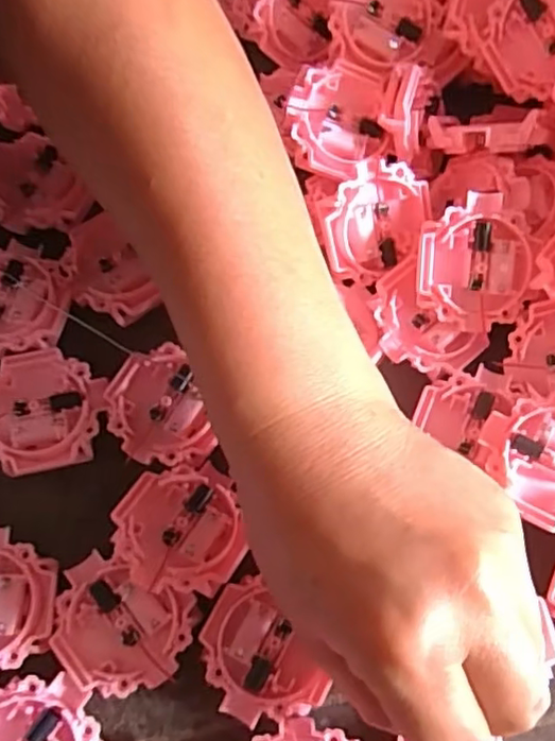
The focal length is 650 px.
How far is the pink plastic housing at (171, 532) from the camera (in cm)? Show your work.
Edges: (112, 539), (245, 539)
Physical size ≈ 5.2 cm
Size in pixels = 245 - 112 = 133 px
Distance = focal length × physical size / size in pixels = 650 × 5.2 / 133 = 25.4 cm
